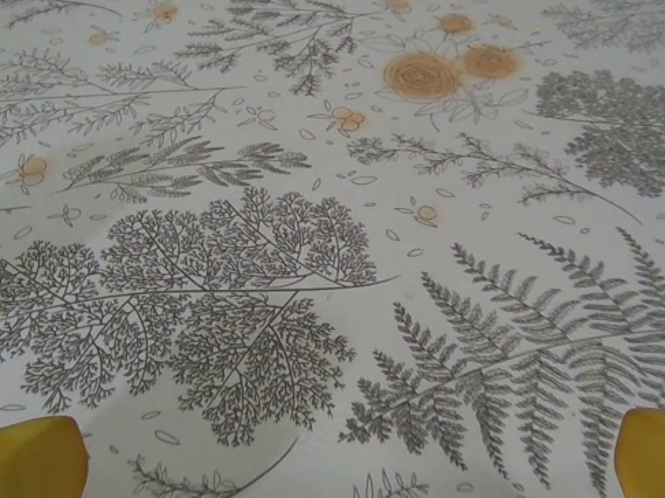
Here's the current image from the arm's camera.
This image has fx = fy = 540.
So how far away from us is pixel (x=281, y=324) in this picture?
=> 19.7 centimeters.
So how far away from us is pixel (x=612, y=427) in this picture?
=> 17.6 centimeters.
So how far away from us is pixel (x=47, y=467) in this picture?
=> 8.5 centimeters.
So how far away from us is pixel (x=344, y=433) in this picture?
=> 17.5 centimeters.
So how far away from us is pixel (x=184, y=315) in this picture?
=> 19.9 centimeters.
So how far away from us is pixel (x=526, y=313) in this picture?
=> 20.0 centimeters.
